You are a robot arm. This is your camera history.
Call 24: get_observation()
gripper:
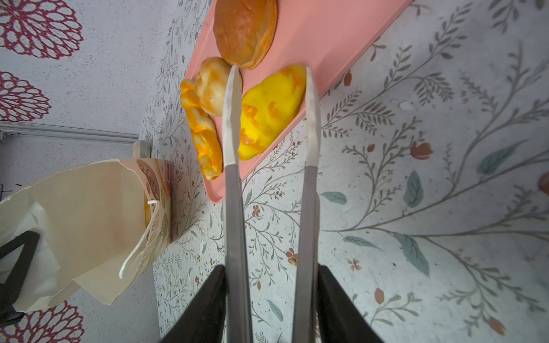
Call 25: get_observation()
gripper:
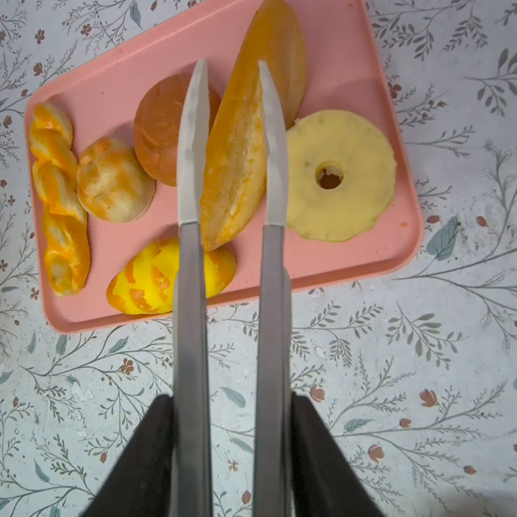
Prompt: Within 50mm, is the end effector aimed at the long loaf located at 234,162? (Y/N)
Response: Y

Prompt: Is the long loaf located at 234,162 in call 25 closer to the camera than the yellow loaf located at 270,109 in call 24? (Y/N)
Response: N

